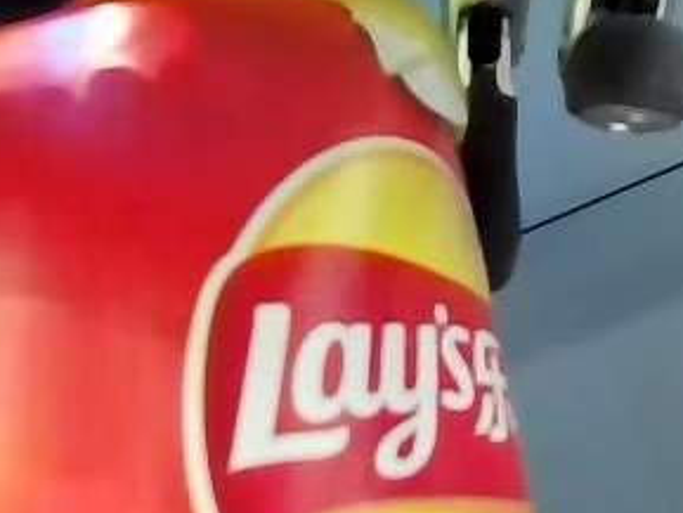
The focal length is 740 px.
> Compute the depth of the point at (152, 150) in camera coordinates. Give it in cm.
Approximately 7.8 centimeters.
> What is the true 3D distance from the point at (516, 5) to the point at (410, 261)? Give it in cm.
Approximately 7.3 centimeters.
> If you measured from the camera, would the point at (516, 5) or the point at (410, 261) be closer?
The point at (410, 261).
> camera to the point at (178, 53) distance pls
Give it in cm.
Approximately 8.2 centimeters.
